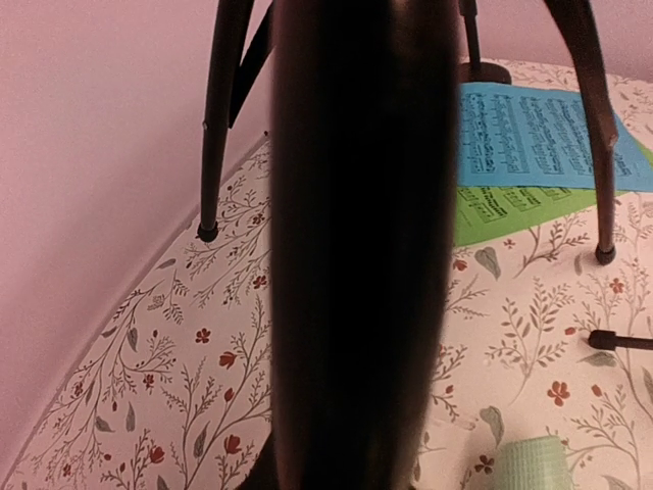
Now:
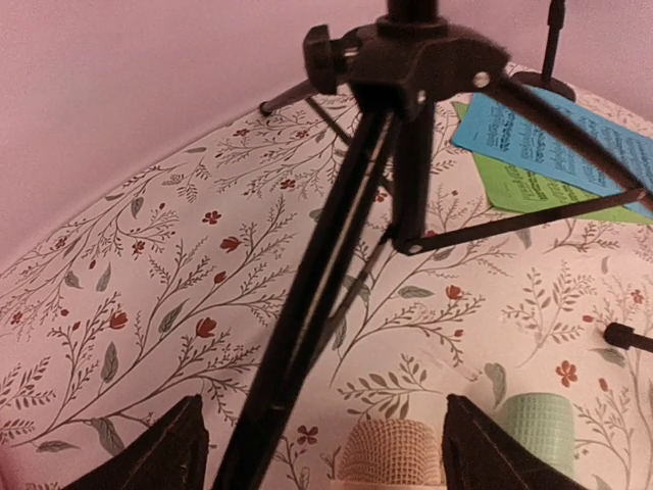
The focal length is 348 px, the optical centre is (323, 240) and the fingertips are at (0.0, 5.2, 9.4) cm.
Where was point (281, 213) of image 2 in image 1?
[262, 316]
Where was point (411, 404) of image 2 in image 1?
[422, 465]
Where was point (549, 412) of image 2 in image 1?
[537, 457]
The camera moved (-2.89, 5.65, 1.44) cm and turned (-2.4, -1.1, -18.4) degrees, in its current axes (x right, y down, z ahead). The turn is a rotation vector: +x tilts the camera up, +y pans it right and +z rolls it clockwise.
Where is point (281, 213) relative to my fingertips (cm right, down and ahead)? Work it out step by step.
In image 1: (262, 316)
Lens distortion: small
Corrected for the turn = (262, 316) rotated by (2.4, 1.1, 18.4) degrees = (251, 279)
Parallax in y = 279 - 213 = 66 px
Pixels from centre = 279 - 240 = 39 px
Depth = (focal length * move down - pixels from centre * move ahead) / parallax = (348 * 5.65 - 39 * 1.44) / 66 = (1966.2 - 56.16) / 66 = 1910.04 / 66 = 28.9 cm
Right of the camera = (x - centre x) * depth / focal length = (281 - 323) * 28.9 / 348 = -3.5 cm
Down from the camera = (y - centre y) * depth / focal length = (213 - 240) * 28.9 / 348 = -2.2 cm
Offset = (right, down, depth) - fingertips = (-3.5, -2.2, 28.9) - (0.0, 5.2, 9.4) = (-3.5, -7.4, 19.5) cm
Is that point where the fingertips would close? no
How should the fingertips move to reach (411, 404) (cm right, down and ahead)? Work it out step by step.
In image 1: (422, 465)
Lens distortion: too large to triangulate
Depth by eye: about 17.2 cm
Right of the camera: about 4.8 cm
Down from the camera: about 9.0 cm
Offset = (right, down, depth) - fingertips = (4.8, 9.0, 17.2) - (0.0, 5.2, 9.4) = (4.8, 3.8, 7.8) cm
Is that point where the fingertips would close? no
